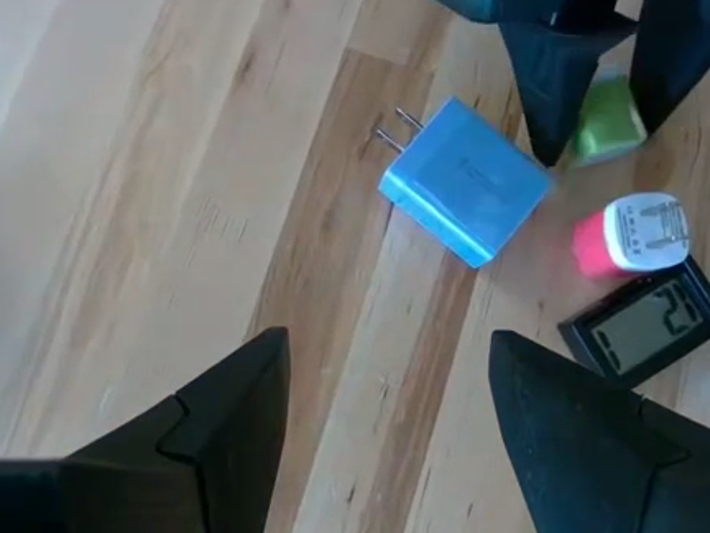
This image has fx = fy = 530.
[request] Tell me the distance from the camera to the blue plug charger at (464,178). (Unit: mm) Number only.
[reply] 214
[request] Tell me the distance from the camera to point (318,287). (Unit: mm) Number only.
[reply] 232
[request] Tell me the distance from the camera to point (444,38). (Unit: mm) Number only.
[reply] 254
[request] Tell me the distance from the camera to point (51,349). (Unit: mm) Number only.
[reply] 220
[request] Tell me the distance from the camera to point (329,308). (Unit: mm) Number only.
[reply] 231
[request] Tell me the distance from the camera to point (115,185). (Unit: mm) Number only.
[reply] 233
